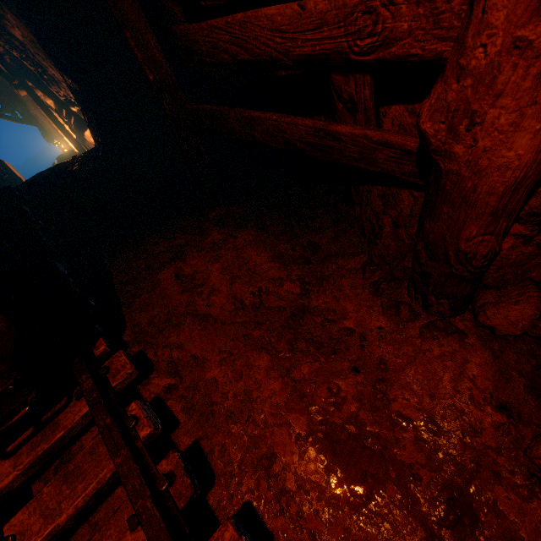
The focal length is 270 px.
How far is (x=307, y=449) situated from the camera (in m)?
1.45

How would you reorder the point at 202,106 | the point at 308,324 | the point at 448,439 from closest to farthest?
the point at 448,439, the point at 308,324, the point at 202,106

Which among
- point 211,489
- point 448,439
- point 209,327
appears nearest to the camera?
point 448,439

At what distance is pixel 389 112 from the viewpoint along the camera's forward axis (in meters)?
1.55

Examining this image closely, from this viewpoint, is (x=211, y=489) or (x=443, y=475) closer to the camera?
(x=443, y=475)

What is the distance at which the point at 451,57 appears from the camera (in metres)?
0.83

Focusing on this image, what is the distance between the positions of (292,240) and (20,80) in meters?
10.2

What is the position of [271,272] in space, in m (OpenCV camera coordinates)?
(0.01, 0.02, 2.35)

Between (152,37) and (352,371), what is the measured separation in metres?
2.91

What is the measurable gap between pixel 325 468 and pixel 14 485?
1.76 m

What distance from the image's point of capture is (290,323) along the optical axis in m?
2.03

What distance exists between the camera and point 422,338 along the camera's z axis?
159 cm

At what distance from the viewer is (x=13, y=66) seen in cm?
732

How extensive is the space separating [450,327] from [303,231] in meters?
1.41

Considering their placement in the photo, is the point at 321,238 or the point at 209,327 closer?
the point at 209,327

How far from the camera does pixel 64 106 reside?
7.91 meters

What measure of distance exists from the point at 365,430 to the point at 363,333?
574mm

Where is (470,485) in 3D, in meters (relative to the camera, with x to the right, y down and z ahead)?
(0.92, 0.98, 1.24)

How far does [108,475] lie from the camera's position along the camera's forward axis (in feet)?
4.64

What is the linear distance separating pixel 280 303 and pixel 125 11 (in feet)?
8.07

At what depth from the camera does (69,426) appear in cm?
163

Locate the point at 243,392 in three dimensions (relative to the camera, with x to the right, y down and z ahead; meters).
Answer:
(-0.18, 0.80, 1.78)

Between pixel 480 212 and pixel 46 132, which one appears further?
pixel 46 132
